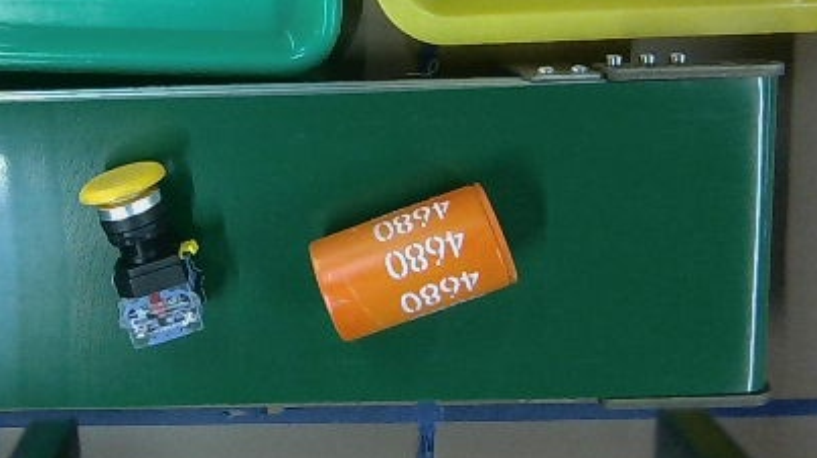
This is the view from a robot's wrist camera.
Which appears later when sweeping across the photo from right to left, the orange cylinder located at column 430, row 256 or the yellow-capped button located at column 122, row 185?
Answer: the yellow-capped button
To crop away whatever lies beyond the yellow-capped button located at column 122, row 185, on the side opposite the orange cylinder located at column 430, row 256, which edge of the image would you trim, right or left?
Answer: left
